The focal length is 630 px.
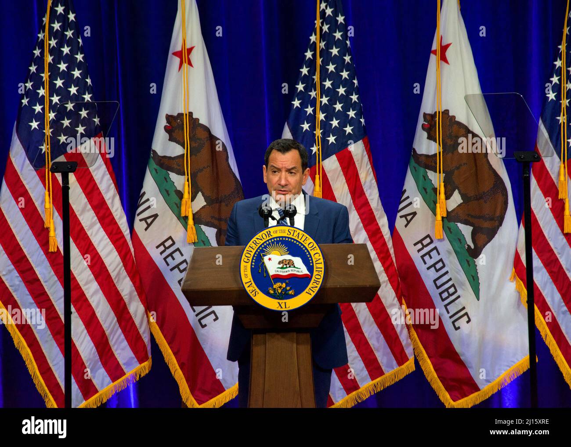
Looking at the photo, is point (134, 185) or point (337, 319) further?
point (134, 185)

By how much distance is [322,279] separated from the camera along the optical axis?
1.92m

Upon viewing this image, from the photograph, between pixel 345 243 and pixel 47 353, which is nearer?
pixel 345 243

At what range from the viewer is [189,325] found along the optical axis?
3.86 m

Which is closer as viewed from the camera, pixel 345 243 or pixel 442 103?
pixel 345 243

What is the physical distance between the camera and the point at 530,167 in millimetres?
3924

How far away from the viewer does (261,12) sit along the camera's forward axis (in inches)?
161

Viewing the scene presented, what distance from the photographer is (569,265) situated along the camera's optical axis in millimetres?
3777

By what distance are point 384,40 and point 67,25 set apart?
6.53 ft

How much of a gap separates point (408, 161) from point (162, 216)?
64.2 inches

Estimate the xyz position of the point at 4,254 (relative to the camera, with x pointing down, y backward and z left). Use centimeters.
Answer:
(18, -379, 168)

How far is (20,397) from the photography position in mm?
4102

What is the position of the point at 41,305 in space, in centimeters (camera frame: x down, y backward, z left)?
(50, -381, 147)

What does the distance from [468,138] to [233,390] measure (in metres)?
2.08

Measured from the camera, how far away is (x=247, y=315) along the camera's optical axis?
204 centimetres

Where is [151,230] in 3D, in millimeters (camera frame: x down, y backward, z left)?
(44, -3844, 813)

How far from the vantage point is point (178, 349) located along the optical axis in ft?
12.7

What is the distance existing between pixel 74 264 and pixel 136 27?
1.59 metres

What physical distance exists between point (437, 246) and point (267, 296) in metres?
2.21

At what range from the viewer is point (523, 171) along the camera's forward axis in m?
2.79

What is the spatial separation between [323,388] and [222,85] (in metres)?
2.39
